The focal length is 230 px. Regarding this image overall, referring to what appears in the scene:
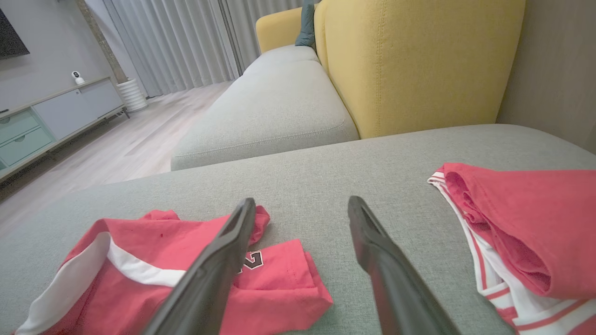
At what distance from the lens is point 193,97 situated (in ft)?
9.906

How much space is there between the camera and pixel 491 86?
0.476m

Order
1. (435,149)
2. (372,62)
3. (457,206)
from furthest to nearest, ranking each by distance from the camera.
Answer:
(372,62) → (435,149) → (457,206)

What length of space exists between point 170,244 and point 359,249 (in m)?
0.222

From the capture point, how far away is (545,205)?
197 millimetres

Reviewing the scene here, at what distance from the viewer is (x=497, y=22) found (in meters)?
0.406

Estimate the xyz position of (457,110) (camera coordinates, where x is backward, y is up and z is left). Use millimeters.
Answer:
(-504, 169, -355)

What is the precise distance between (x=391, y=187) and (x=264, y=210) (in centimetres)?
16.6

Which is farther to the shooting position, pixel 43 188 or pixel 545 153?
pixel 43 188

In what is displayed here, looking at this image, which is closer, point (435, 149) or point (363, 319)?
point (363, 319)

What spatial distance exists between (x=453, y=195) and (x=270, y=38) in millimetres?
2785

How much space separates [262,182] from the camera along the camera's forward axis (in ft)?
1.187

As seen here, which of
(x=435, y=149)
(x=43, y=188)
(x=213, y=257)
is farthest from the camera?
(x=43, y=188)

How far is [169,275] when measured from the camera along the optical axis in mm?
199

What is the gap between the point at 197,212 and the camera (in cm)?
32.8

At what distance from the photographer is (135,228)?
234 mm

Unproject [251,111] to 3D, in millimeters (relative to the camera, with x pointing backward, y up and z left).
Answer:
(-728, 236, 149)

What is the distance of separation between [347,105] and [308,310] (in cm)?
72.4

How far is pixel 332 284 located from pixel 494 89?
564 millimetres

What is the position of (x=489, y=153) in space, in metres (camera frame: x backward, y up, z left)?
(-0.327, 0.047, -0.279)

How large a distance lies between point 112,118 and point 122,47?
1180 millimetres

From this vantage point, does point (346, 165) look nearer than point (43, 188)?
Yes

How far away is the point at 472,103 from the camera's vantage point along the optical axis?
0.495m
